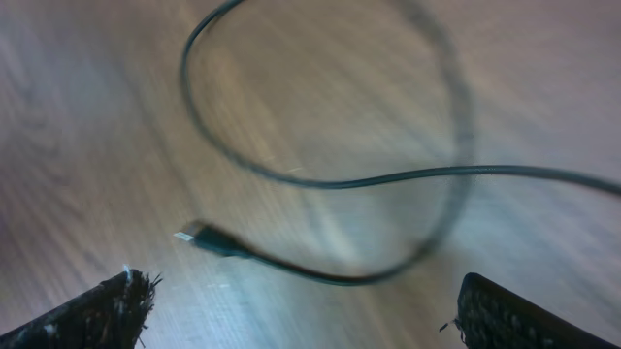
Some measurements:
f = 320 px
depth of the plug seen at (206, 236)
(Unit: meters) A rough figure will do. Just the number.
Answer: 0.21
